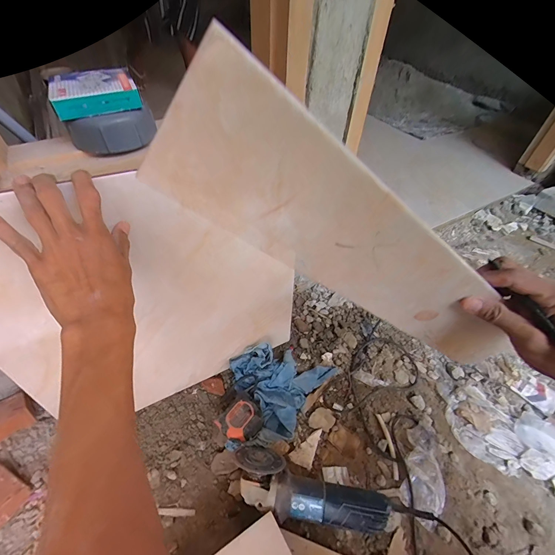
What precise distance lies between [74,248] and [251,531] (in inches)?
19.54

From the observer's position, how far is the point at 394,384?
725mm

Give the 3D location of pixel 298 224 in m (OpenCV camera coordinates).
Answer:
(0.017, -0.042, 0.233)

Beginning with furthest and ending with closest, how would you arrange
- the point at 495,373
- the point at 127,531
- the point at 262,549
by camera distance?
the point at 495,373, the point at 262,549, the point at 127,531

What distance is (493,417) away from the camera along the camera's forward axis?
686 millimetres

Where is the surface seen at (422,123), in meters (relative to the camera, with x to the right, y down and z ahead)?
(1.049, -1.113, 2.109)

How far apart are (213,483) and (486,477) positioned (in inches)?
22.26

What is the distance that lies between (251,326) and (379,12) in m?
0.633

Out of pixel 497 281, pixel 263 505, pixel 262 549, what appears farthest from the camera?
pixel 263 505

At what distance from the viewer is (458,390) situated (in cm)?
72.7

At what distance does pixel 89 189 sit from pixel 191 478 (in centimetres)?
56.1

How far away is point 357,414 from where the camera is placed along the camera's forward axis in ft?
2.242

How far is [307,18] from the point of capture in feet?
1.409

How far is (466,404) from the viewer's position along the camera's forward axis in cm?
70.0

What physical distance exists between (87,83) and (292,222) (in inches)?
15.59

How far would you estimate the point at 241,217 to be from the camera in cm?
23.1

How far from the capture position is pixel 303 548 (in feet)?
1.691

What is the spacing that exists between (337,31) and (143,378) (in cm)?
71.0

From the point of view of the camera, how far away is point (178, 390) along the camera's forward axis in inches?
26.30

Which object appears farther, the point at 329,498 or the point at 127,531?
the point at 329,498

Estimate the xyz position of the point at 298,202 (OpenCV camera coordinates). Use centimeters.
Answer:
(1.6, -5.6, 22.0)

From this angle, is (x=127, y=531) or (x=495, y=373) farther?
(x=495, y=373)

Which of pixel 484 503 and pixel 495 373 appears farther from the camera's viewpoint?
pixel 495 373
